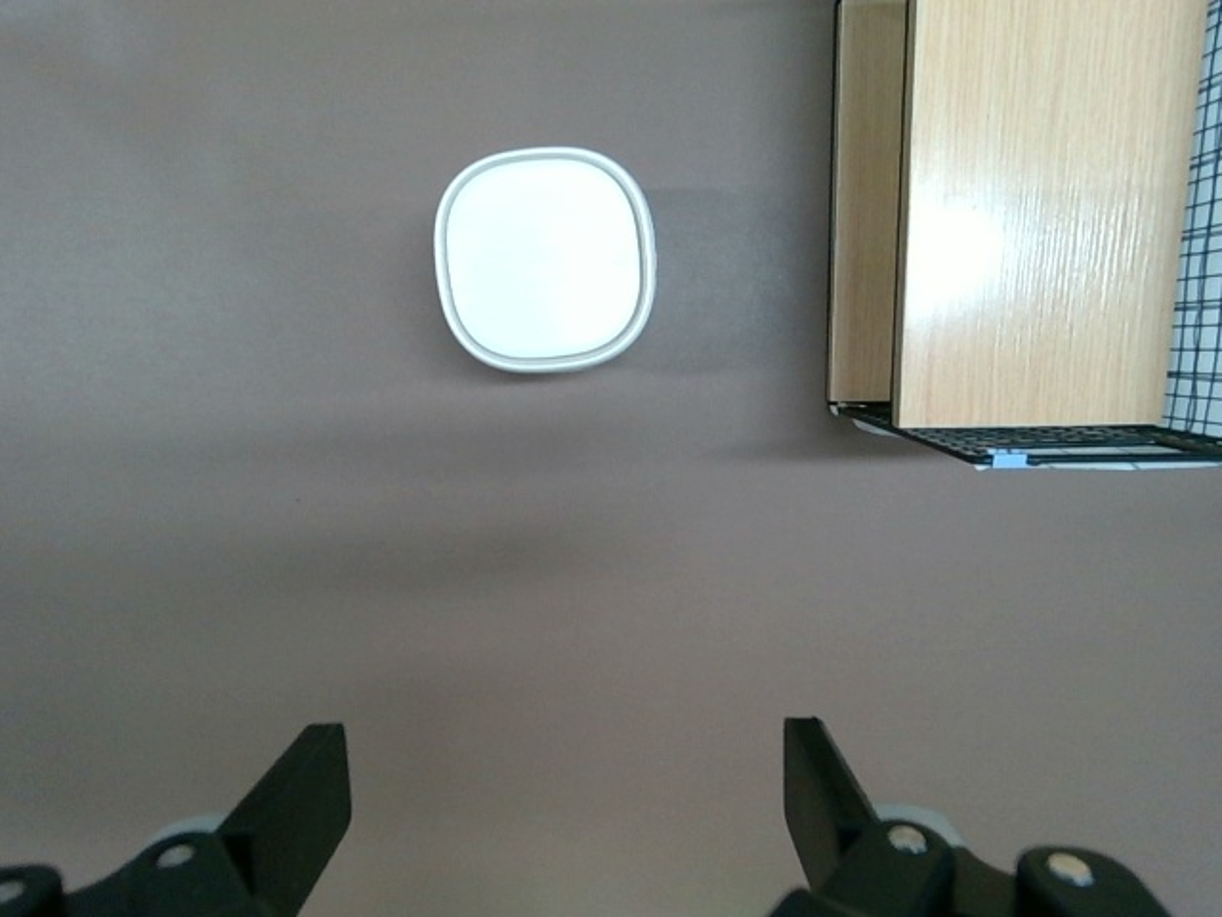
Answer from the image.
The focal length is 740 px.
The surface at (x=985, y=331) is 163 millimeters above the work surface.
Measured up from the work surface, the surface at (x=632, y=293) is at 134 millimeters.
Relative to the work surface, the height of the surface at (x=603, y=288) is 135 millimeters.
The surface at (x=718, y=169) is 0 millimeters above the work surface.
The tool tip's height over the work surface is 445 millimeters.
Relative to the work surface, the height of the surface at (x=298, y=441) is 0 millimeters.
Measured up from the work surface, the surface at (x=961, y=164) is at 163 millimeters.
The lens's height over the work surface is 589 millimeters.
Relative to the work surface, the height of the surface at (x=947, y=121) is 163 millimeters.
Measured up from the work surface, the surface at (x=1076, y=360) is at 163 millimeters.
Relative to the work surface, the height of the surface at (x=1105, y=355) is 163 millimeters.
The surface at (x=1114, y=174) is 162 millimeters above the work surface.
